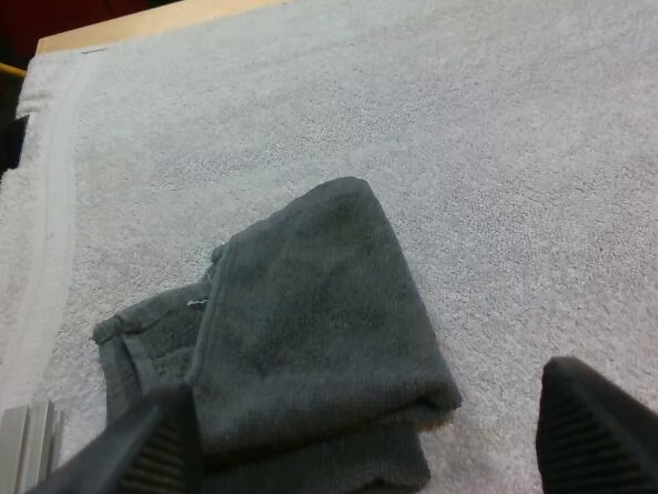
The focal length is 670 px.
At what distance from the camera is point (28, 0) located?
3.447ft

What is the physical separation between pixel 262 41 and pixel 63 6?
72.1cm

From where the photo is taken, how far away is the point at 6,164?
0.426m

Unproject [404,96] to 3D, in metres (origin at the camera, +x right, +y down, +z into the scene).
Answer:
(0.044, -0.089, 0.399)

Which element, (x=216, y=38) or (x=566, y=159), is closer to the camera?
(x=566, y=159)

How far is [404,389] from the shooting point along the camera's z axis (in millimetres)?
251

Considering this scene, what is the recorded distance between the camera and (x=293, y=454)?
0.821ft

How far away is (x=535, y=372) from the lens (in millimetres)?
276

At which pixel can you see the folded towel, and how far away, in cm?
(297, 341), 26.9 cm

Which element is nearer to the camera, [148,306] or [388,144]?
[148,306]

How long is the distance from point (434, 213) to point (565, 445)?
0.250 meters

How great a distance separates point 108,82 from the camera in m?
0.464

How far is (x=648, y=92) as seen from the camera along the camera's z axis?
36.4 centimetres

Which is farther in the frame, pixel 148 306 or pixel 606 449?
pixel 148 306

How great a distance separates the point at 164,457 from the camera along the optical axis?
0.090m

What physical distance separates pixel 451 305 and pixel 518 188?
7.8 centimetres

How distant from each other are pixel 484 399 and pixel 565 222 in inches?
3.98

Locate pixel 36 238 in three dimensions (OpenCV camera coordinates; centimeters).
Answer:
(-16.3, -0.5, 38.0)
